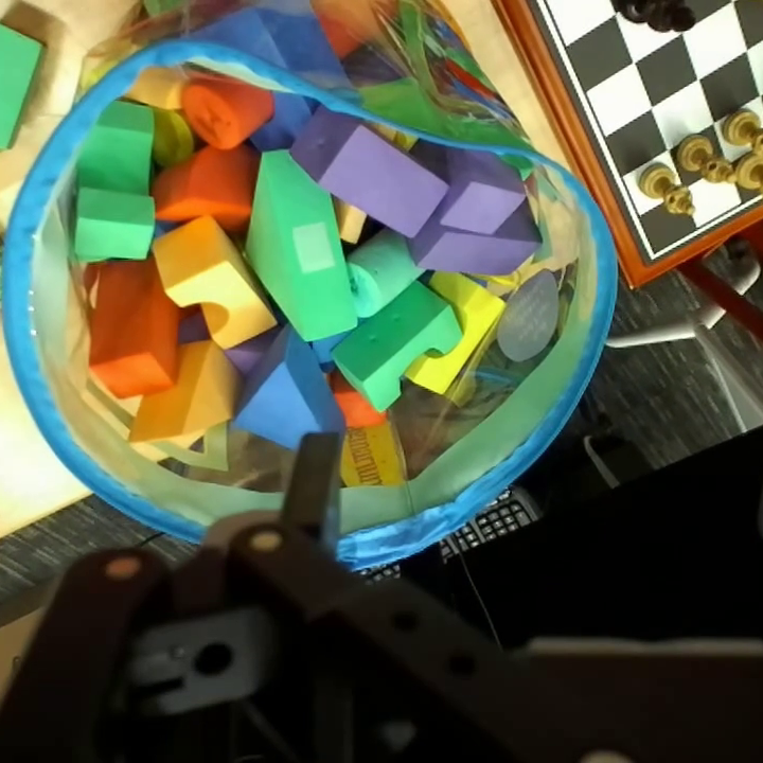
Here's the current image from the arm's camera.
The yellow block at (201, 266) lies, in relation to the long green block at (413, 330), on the left side of it in the image.
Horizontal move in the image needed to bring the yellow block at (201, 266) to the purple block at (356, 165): right.
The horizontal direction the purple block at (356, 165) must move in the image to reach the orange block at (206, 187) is left.
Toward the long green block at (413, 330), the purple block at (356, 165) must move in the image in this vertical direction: down.
